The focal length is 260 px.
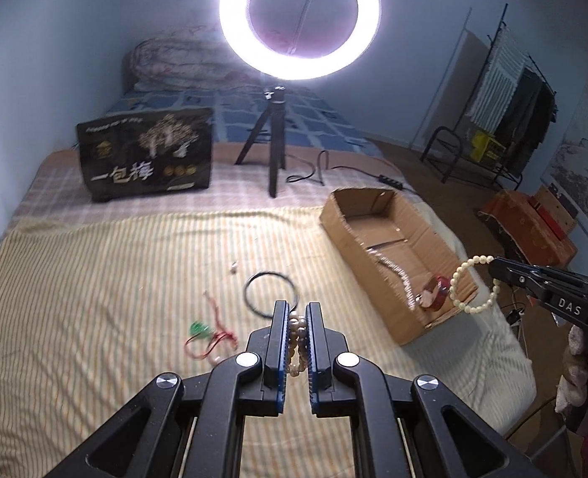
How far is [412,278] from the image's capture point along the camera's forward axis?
40.4 cm

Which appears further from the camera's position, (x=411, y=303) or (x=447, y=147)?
(x=447, y=147)

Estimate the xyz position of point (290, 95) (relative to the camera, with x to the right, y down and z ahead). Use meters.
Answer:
(-0.021, -0.746, 1.195)

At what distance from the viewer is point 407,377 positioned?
0.279m

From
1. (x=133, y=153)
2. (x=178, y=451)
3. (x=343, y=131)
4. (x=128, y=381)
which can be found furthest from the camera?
(x=343, y=131)

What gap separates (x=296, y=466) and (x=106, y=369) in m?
0.223

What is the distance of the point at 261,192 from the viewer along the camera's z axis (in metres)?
0.488

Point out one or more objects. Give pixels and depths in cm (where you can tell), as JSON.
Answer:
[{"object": "cream bead bracelet", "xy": [477, 284]}, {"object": "black ring", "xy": [271, 291]}, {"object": "bed", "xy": [85, 297], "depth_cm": 24.1}, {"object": "green bead", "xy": [198, 327], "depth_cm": 26.9}]

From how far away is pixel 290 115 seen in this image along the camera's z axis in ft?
3.021

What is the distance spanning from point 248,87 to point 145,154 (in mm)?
881

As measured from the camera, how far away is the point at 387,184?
642mm

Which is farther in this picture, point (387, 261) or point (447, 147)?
point (447, 147)

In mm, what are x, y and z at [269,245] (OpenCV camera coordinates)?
(-37, 10, 386)

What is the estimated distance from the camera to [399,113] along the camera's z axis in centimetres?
187.4

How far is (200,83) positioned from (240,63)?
19.7 centimetres

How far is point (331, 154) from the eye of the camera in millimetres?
681

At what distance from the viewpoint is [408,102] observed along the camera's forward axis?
1.795 metres

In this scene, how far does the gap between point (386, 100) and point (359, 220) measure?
1.786 meters
